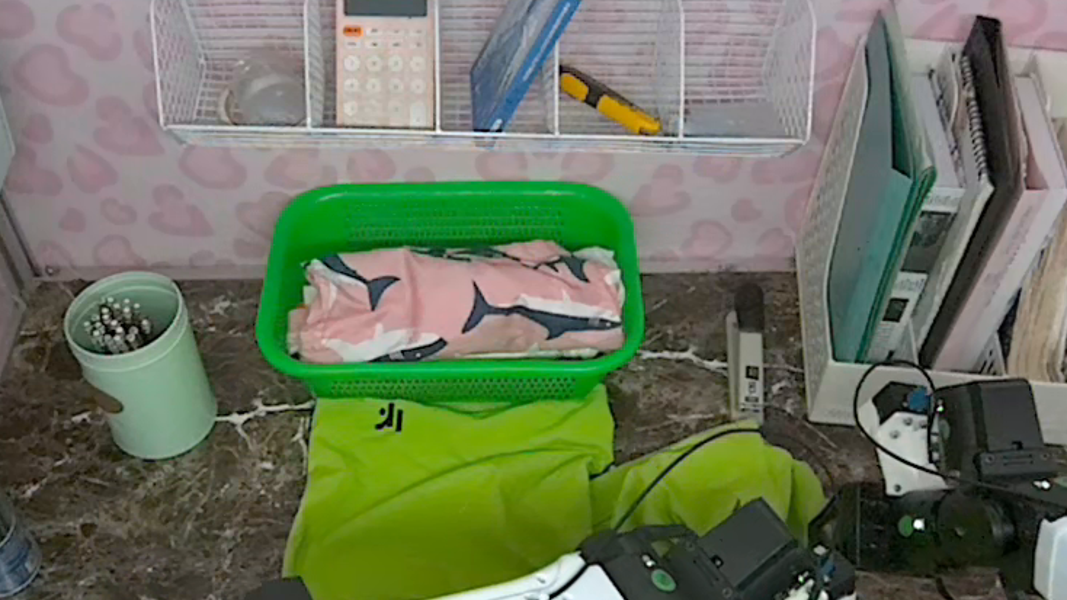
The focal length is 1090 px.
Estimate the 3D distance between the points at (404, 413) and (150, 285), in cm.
27.1
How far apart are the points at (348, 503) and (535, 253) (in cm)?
30.5
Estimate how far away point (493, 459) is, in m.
1.048
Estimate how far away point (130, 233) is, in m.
1.234
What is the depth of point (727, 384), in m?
1.127
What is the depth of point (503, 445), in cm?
106.9
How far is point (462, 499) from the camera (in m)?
1.014
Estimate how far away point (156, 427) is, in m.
1.081
